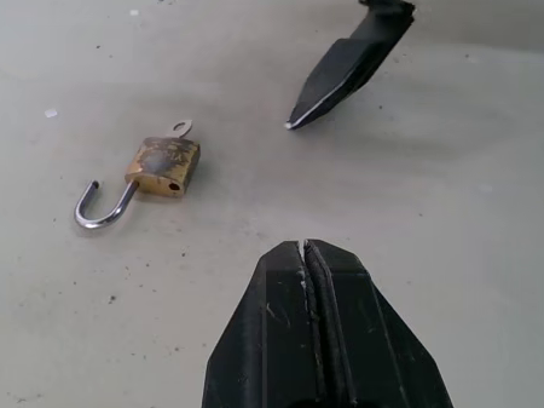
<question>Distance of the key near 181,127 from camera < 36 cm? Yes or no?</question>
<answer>Yes.</answer>
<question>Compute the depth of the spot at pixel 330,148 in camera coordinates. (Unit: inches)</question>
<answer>8.2 in.</answer>
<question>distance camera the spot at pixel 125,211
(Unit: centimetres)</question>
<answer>18.0 cm.</answer>
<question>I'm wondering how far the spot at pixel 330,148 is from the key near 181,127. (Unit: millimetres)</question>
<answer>66 mm.</answer>
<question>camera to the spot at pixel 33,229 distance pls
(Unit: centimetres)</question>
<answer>17.2 cm.</answer>
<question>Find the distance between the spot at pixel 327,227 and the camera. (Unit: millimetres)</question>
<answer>182 mm.</answer>
